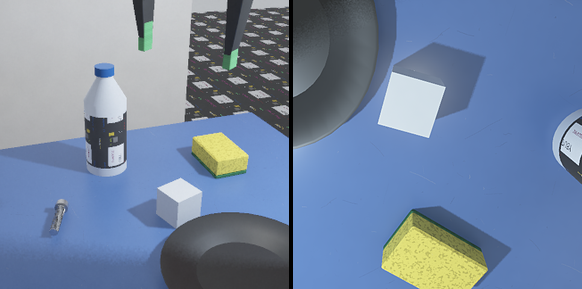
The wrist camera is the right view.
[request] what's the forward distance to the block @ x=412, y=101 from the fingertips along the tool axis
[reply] Approximately 185 mm
